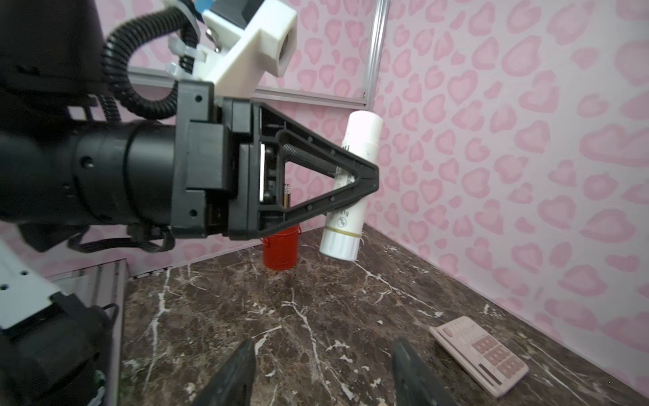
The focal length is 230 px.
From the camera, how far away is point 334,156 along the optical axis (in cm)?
13.2

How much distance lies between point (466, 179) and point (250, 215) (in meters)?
0.652

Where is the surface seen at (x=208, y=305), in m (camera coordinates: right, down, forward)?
(-0.231, 0.193, 0.462)

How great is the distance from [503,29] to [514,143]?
0.240 metres

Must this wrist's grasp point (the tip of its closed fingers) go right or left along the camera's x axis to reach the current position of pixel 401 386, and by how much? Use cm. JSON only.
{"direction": "right", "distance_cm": 3.0}

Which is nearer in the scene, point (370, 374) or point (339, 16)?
point (370, 374)

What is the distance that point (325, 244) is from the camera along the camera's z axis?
0.146 m

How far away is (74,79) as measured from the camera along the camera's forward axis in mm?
108

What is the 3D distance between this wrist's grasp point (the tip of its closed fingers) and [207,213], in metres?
0.067

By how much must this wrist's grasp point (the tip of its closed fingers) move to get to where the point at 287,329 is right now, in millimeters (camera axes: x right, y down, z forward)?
(-65, 172, 336)

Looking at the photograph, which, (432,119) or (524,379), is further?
(432,119)

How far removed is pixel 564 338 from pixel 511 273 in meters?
0.142

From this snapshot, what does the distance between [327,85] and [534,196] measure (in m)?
0.603

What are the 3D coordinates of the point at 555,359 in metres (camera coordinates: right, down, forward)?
(0.445, 0.277, 0.433)

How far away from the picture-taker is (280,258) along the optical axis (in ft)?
1.854

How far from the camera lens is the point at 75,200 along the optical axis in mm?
110

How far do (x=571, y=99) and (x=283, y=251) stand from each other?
666 mm

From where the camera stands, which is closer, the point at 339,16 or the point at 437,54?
the point at 437,54

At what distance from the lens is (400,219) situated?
0.781 meters

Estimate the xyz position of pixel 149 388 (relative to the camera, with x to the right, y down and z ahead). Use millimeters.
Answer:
(-246, 247, 324)

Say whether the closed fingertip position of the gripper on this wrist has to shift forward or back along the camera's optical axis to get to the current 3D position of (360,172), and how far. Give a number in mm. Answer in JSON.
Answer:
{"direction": "forward", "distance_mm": 42}

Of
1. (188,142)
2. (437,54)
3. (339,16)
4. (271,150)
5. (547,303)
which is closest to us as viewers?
(188,142)

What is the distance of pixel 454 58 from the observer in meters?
0.595

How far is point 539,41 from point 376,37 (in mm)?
425

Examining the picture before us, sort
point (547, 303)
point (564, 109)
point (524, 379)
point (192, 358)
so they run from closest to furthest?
point (192, 358) < point (524, 379) < point (564, 109) < point (547, 303)

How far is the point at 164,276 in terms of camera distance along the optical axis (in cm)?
51.6

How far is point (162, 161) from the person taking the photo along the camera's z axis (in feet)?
0.365
